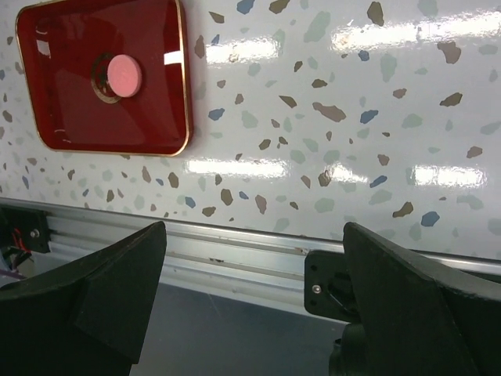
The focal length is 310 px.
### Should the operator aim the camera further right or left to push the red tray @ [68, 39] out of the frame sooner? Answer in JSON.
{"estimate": "right"}

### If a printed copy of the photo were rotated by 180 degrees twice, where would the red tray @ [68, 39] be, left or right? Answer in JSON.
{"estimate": "left"}

